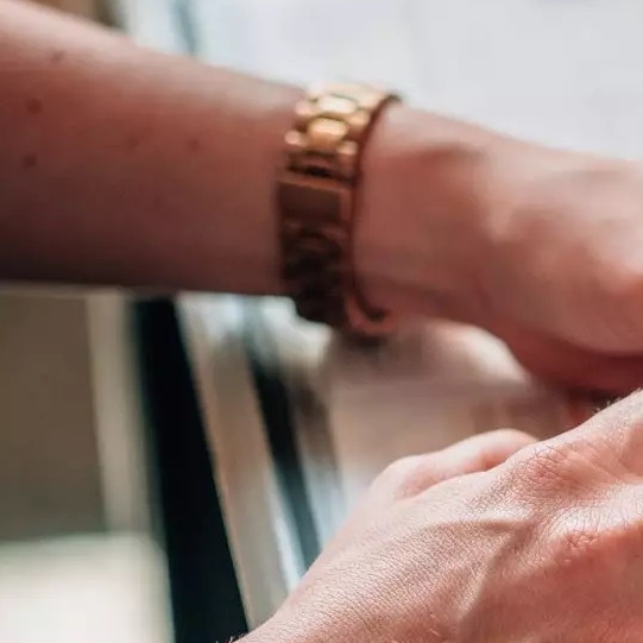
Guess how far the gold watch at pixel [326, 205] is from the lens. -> about 75.0 centimetres
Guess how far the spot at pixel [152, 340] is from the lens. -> about 89.1 centimetres
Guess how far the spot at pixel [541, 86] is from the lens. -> about 82.8 centimetres
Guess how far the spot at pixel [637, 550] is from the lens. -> about 64.6 centimetres
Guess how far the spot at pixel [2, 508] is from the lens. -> about 89.2 centimetres
